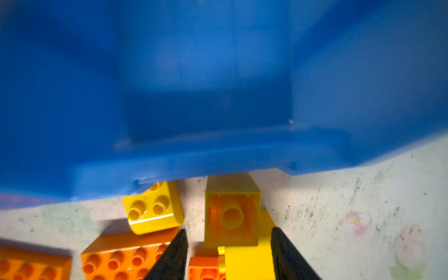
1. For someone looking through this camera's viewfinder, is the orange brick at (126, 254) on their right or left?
left
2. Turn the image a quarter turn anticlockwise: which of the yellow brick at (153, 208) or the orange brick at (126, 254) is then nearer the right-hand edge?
the orange brick
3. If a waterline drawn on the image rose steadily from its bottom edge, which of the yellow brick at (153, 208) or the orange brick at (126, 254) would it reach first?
the orange brick
